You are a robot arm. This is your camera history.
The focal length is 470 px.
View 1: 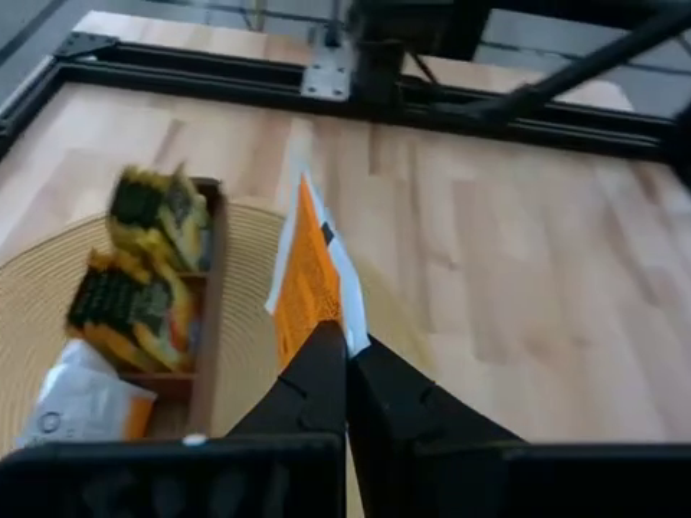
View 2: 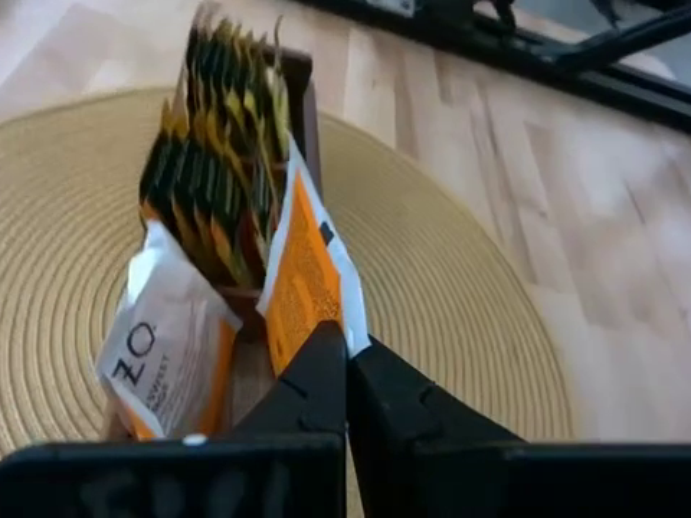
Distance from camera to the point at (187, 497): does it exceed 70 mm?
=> No
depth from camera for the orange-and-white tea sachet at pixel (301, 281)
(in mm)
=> About 123 mm
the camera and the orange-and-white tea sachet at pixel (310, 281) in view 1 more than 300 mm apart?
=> No
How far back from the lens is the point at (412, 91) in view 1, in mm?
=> About 568 mm
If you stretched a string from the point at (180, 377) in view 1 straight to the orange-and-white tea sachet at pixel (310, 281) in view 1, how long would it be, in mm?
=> About 193 mm
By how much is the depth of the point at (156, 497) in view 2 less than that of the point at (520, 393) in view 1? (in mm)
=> 321 mm
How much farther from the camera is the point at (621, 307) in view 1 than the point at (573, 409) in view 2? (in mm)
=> 157 mm
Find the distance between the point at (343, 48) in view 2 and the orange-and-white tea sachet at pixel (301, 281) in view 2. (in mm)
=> About 357 mm
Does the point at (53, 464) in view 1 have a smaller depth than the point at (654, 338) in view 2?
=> Yes
